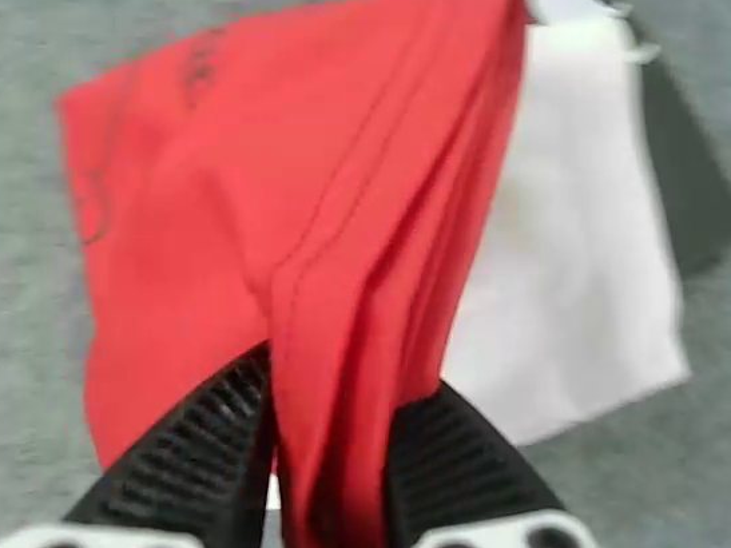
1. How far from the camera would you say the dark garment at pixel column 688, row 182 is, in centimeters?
25 centimeters
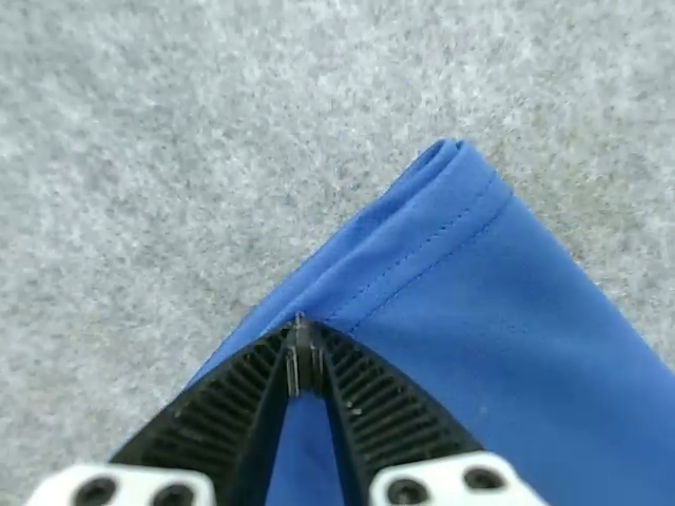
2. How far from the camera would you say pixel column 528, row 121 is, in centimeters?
14 centimeters
